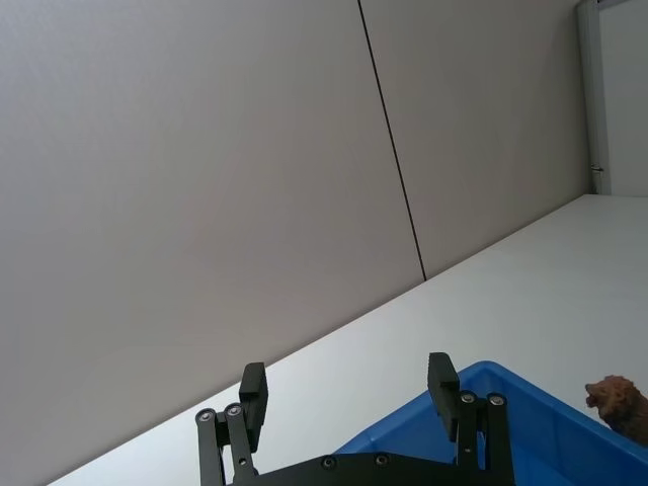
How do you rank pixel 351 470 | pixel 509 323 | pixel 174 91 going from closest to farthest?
pixel 351 470 < pixel 174 91 < pixel 509 323

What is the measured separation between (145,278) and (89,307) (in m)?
0.07

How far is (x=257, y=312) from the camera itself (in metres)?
0.54

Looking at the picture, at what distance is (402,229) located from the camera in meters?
0.63

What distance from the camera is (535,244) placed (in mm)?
665

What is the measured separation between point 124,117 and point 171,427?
36.7 cm

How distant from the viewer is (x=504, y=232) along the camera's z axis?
0.72 metres

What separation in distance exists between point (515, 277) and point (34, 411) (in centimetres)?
63.5

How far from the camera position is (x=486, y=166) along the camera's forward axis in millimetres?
679

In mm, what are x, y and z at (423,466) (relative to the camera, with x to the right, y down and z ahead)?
(32, 74, 128)

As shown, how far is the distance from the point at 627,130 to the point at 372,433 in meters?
0.69

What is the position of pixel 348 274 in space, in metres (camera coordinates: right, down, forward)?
(0.035, 0.057, 0.602)

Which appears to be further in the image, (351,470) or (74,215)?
(74,215)

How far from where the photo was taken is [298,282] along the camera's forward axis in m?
0.57

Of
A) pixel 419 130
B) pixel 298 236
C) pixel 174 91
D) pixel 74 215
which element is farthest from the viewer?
pixel 419 130

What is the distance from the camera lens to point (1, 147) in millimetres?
402

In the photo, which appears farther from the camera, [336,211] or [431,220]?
[431,220]

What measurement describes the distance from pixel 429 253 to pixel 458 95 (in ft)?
0.84

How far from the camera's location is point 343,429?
41.1cm

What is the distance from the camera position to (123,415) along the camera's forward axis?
0.48 metres

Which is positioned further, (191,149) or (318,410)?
(191,149)

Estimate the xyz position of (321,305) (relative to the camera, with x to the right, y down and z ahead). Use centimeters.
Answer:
(-0.6, 10.0, 58.8)

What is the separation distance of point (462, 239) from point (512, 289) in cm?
14.4
